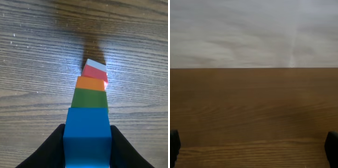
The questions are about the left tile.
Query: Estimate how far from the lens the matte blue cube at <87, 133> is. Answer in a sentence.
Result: The camera's distance to the matte blue cube at <87, 133> comes out to 81 millimeters.
